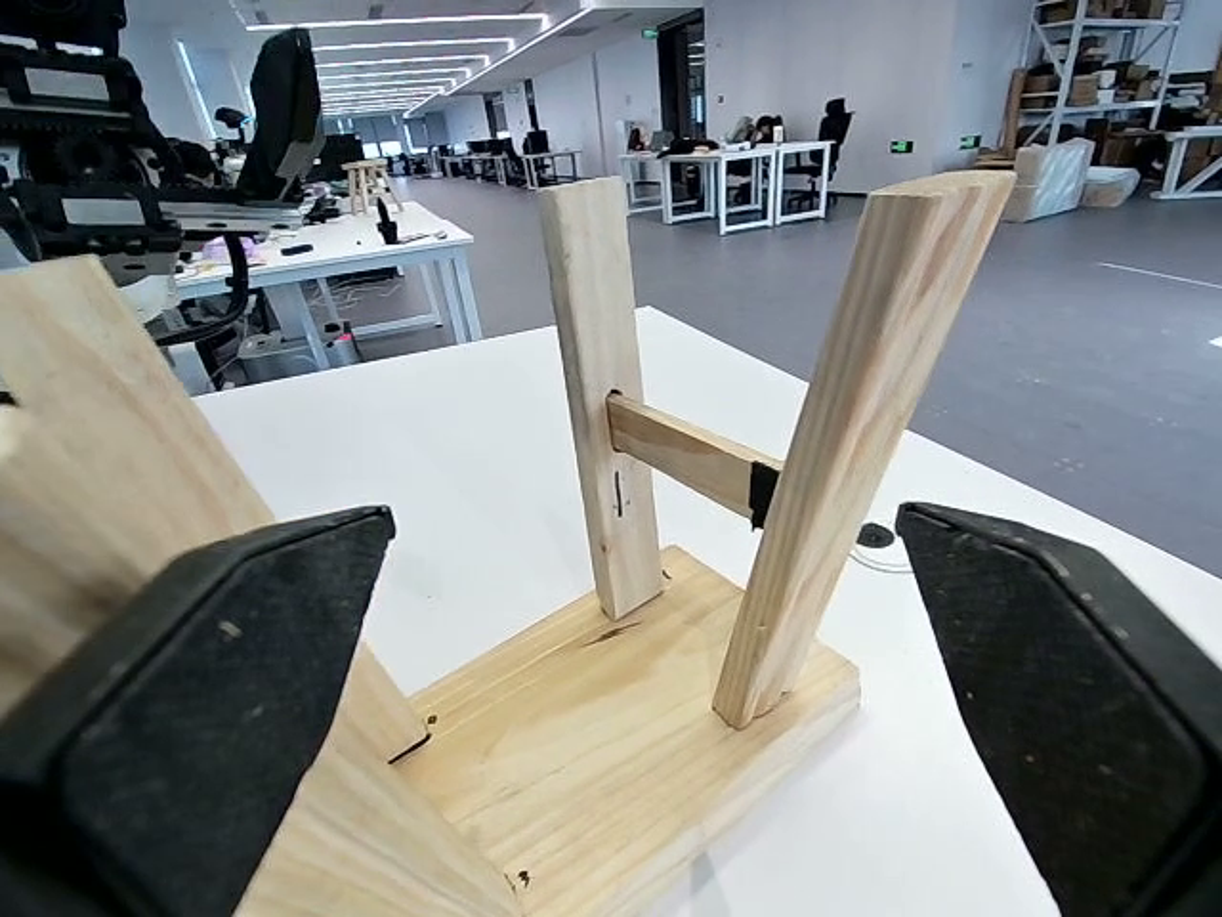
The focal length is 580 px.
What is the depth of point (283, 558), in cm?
7.4
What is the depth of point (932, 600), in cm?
9.0
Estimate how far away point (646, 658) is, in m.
0.288
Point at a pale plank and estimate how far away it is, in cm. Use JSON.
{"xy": [587, 211], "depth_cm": 22.1}
